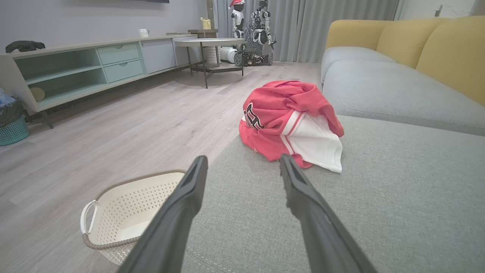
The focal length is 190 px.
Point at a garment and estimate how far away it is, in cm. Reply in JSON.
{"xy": [288, 117], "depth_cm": 30.1}
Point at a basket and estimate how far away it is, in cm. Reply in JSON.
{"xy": [125, 201], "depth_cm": 63.3}
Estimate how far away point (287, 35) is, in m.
3.421
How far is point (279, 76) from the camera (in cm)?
253.7
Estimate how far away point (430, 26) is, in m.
1.230
